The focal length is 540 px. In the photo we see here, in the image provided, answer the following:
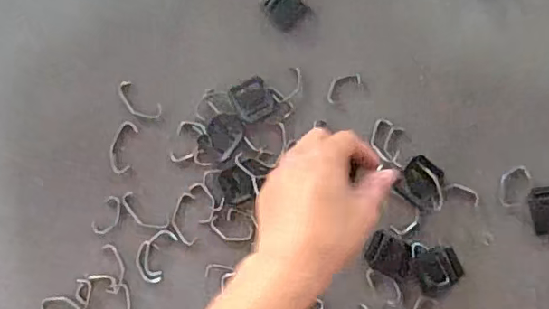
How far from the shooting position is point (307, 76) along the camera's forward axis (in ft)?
1.44

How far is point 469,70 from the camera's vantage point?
1.421 ft

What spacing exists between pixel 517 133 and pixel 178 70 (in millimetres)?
275

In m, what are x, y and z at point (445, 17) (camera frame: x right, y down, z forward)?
(0.139, -0.111, 0.441)

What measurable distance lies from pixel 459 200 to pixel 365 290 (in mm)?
100

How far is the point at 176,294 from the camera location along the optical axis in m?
0.42

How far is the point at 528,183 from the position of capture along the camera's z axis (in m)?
0.41

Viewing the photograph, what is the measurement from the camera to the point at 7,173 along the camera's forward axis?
0.46m

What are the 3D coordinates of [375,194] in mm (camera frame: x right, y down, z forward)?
(67, 27, 359)

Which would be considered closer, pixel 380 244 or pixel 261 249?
pixel 261 249

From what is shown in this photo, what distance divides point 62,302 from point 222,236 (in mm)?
140

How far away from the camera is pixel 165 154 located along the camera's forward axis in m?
0.44

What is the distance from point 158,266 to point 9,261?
5.13 inches

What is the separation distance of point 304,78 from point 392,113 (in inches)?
2.99

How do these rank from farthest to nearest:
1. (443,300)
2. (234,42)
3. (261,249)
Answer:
(234,42) > (443,300) > (261,249)

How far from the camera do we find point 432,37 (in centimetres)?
44.0

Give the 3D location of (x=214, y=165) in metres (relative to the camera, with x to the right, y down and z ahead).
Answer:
(-0.048, 0.009, 0.435)

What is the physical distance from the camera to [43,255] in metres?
0.44

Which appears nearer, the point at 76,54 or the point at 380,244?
the point at 380,244

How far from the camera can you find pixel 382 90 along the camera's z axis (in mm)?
435

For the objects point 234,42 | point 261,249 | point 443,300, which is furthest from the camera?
point 234,42

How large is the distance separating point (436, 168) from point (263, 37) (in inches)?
6.85
